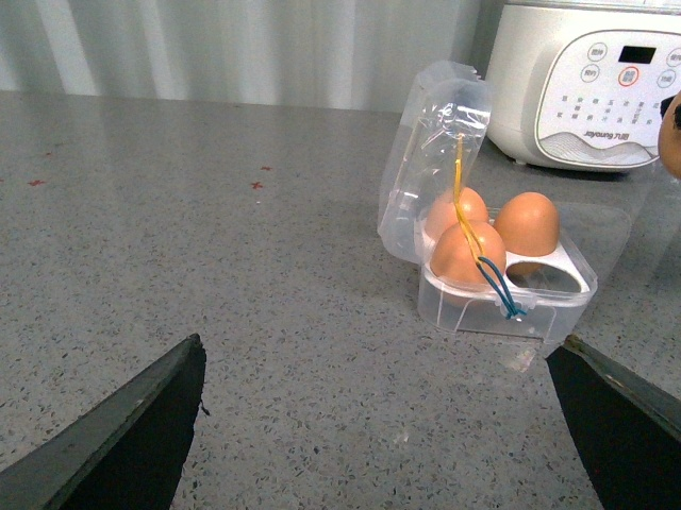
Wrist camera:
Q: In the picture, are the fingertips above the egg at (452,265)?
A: No.
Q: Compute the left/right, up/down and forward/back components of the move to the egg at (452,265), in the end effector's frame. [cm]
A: The gripper should go 5.4 cm to the right, 5.0 cm down and 12.5 cm forward.
